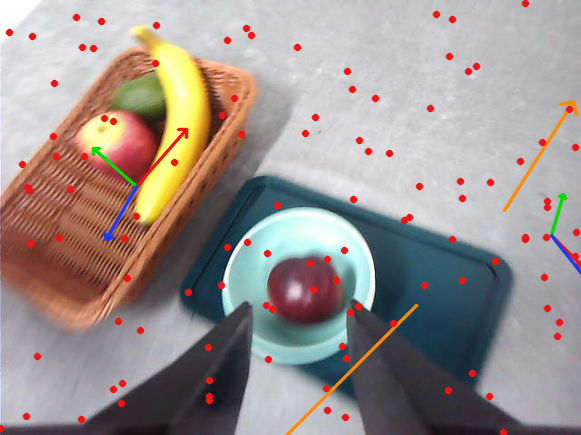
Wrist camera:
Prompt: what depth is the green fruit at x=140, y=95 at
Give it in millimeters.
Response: ~432 mm

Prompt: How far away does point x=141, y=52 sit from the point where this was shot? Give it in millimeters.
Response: ~463 mm

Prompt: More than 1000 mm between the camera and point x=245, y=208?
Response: No

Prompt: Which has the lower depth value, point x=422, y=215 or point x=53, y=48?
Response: Point x=422, y=215

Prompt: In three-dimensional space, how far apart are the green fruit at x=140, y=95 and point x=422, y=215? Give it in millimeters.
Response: ~312 mm

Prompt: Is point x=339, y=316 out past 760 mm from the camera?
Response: No

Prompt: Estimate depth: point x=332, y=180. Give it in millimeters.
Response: ~418 mm

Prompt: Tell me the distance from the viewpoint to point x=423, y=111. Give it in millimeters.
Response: ~432 mm

